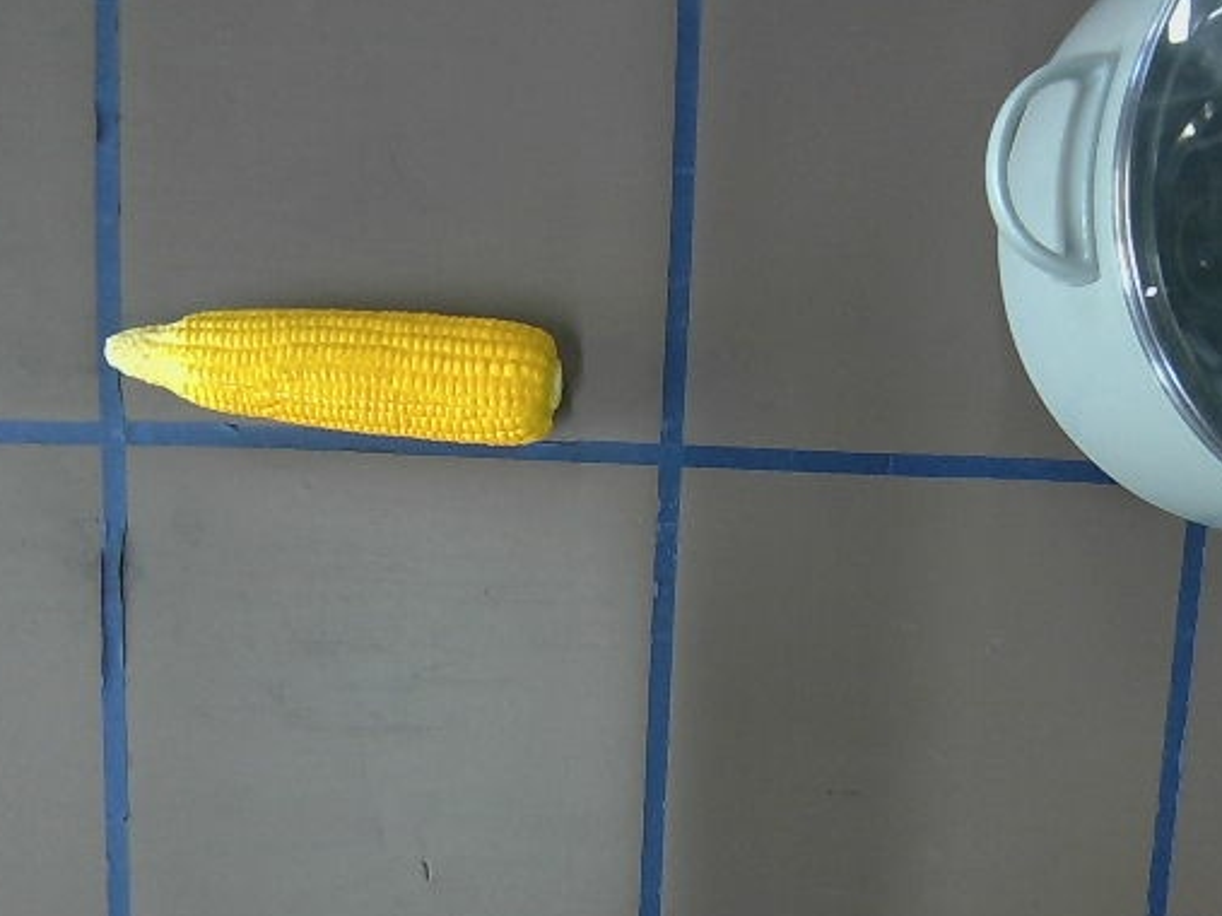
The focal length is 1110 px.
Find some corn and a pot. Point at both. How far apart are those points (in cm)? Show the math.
Corn: pixel (348, 377), depth ≈ 43.8 cm
Pot: pixel (1085, 331), depth ≈ 39.2 cm
Difference in the image plane ≈ 27.4 cm
Depth difference = 43.8 - 39.2 = 4.6 cm
Distance = sqrt(difference in the image plane^2 + depth difference^2) = sqrt(27.4^2 + 4.6^2) = 27.8 cm
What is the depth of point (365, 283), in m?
0.479
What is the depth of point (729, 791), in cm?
51.1
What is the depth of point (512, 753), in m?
0.505
